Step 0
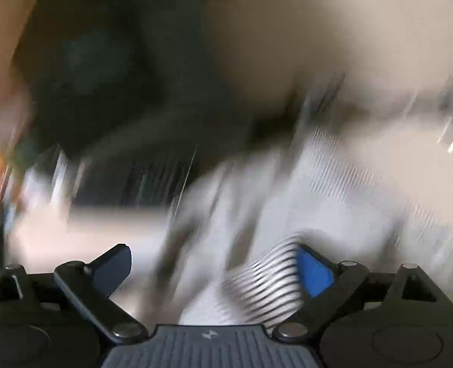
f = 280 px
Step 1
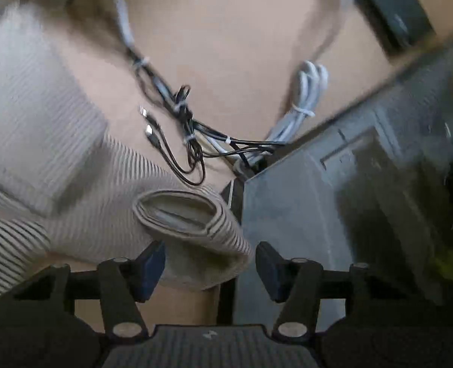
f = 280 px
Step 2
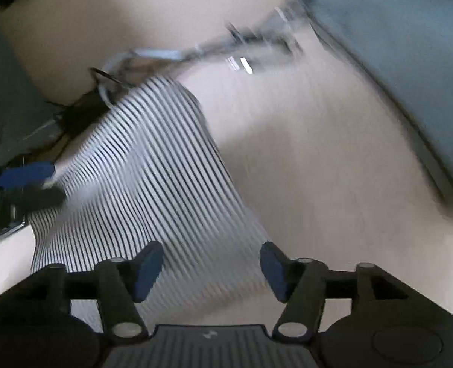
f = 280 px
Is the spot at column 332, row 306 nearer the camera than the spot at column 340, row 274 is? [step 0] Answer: yes
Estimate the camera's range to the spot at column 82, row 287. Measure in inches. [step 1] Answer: roughly 3.0 inches
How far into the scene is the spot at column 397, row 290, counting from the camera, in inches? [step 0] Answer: roughly 2.7 inches
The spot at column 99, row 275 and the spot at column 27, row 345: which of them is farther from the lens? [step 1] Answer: the spot at column 99, row 275
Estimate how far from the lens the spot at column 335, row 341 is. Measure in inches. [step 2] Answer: roughly 2.0 inches
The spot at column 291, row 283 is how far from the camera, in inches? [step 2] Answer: roughly 3.5 inches
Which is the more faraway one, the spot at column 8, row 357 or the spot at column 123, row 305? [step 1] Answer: the spot at column 123, row 305
